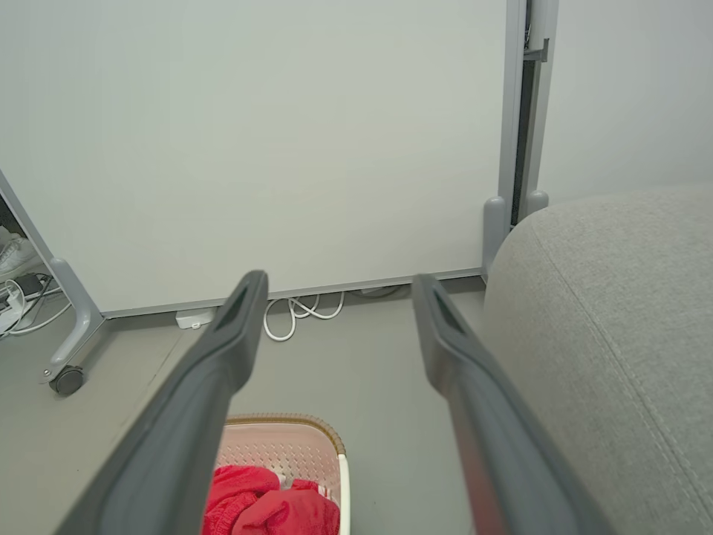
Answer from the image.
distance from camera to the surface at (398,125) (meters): 0.624
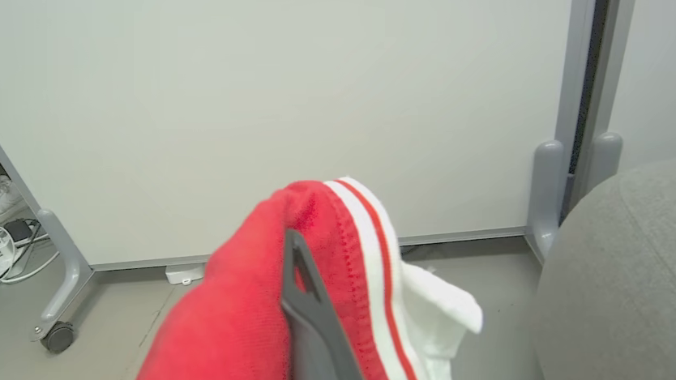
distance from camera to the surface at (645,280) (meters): 0.305
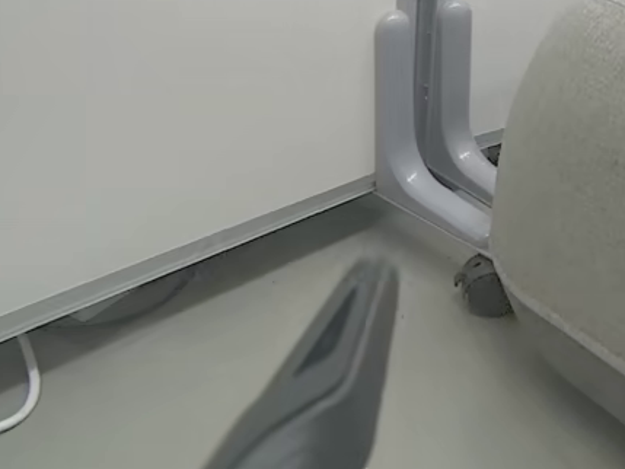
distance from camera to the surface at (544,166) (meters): 0.438
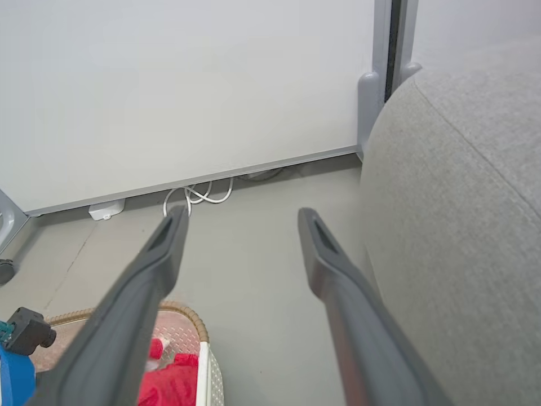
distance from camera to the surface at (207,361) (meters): 0.277
